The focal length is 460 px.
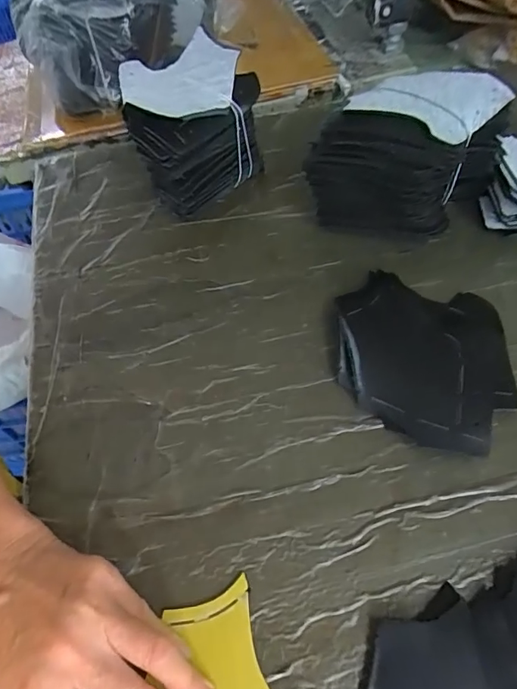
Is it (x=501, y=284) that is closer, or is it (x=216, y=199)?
(x=501, y=284)

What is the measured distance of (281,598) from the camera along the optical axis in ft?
0.880

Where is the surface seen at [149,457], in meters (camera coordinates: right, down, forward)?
(-0.076, 0.079, 0.320)

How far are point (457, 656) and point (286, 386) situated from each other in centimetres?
19.1

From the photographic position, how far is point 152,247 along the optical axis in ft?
1.425

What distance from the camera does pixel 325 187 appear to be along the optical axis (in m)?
0.415

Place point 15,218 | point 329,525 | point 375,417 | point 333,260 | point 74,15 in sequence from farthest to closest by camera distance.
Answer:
point 15,218 → point 74,15 → point 333,260 → point 375,417 → point 329,525

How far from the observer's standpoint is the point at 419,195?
390mm

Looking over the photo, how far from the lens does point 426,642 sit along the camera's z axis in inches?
9.77

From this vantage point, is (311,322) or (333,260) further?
(333,260)

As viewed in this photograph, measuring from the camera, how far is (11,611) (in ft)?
0.717

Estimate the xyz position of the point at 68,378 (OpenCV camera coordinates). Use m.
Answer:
(-0.148, 0.026, 0.354)

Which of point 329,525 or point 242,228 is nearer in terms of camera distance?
point 329,525

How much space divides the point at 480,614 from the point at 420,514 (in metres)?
0.061

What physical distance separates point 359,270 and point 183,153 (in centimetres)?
18.0

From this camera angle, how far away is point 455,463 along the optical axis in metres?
0.312

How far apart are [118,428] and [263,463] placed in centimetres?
10.8

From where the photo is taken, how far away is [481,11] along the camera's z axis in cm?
61.6

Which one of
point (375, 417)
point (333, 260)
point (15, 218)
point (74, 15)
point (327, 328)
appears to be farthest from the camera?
point (15, 218)

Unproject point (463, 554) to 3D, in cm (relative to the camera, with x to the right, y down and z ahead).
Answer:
(12.5, 12.8, 27.9)

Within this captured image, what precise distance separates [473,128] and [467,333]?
0.549 feet

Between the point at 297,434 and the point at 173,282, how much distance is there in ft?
0.581

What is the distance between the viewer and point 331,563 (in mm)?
279
